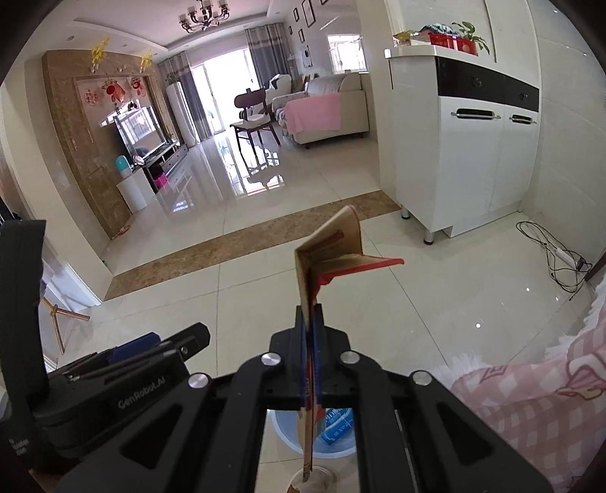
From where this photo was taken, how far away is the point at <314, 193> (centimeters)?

About 156.7 centimeters.

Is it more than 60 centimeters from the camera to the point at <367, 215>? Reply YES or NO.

YES

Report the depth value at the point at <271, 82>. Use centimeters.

Roughly 403.8 centimeters from the viewpoint.

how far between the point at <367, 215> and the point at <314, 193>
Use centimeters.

About 46.0 centimeters, straight-line.

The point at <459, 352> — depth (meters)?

About 0.612 meters.

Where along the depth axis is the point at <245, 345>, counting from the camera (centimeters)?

I'd say 81.1 centimeters.

